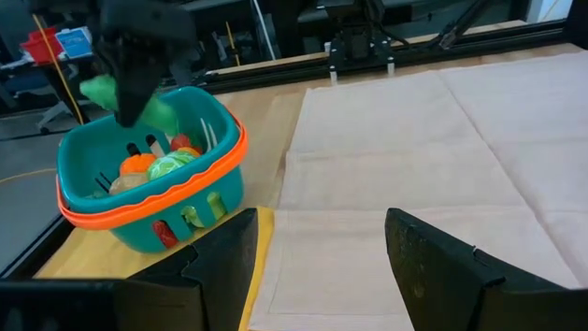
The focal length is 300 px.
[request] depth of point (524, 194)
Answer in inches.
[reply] Around 10.6 in
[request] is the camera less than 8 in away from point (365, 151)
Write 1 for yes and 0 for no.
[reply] 0
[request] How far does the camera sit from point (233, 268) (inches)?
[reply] Around 3.0 in
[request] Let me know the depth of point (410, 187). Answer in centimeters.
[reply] Around 30.6 cm
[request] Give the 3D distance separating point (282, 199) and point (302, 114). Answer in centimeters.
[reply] Around 19.7 cm
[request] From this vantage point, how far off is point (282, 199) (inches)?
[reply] Around 13.0 in
